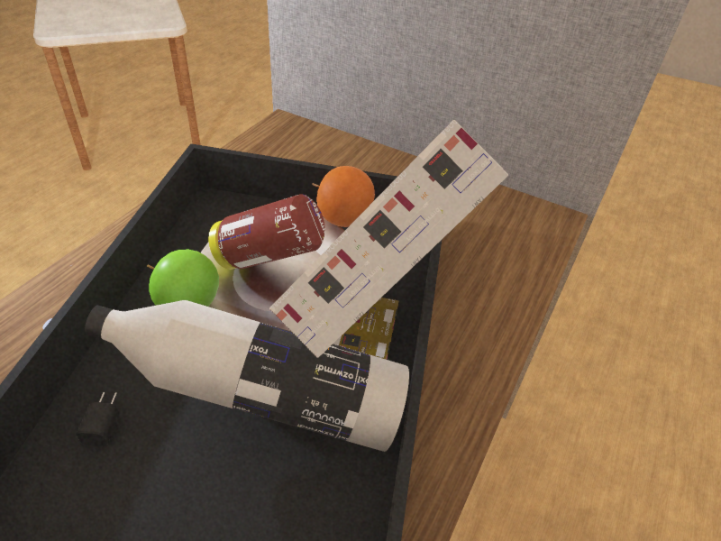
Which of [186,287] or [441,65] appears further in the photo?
[441,65]

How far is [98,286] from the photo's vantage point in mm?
664

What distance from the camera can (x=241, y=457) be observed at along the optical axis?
0.579 m

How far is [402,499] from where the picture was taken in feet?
1.585

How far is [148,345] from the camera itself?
517mm

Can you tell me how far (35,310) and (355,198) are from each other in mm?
428

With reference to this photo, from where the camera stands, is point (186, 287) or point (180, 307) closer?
point (180, 307)

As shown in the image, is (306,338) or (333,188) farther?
(333,188)

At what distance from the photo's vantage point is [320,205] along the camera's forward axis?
29.62 inches

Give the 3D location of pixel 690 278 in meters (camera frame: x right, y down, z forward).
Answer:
(1.020, 0.024, 1.738)

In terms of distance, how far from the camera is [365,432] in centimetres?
53.2

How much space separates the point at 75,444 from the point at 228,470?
16.2 centimetres

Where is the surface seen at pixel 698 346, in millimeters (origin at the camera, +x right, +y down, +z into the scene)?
(925, 208, 1538)

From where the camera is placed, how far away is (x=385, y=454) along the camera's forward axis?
0.590 m

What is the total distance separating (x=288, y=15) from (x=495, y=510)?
1048mm

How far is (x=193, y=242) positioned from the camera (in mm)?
811

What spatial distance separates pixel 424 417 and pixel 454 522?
117 millimetres
